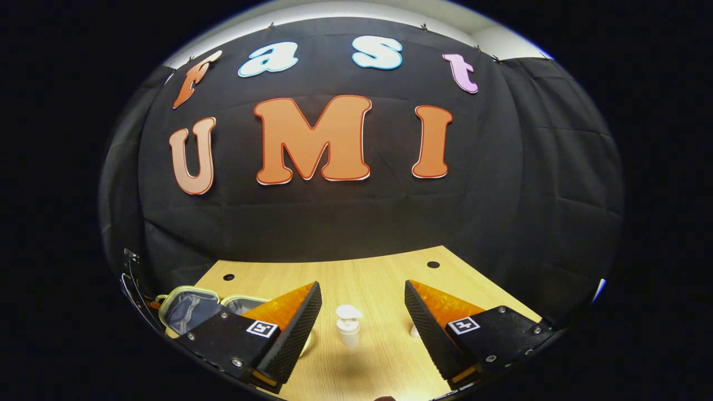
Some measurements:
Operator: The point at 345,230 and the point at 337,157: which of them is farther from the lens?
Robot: point at 345,230
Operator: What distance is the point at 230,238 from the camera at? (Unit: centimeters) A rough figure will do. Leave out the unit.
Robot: 57
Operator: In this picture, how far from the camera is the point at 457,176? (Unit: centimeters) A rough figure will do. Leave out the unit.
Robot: 63
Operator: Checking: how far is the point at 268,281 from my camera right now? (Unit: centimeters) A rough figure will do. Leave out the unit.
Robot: 56
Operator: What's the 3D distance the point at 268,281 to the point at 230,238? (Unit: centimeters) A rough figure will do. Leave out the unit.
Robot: 24
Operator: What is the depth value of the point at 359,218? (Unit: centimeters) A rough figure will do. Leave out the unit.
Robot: 63
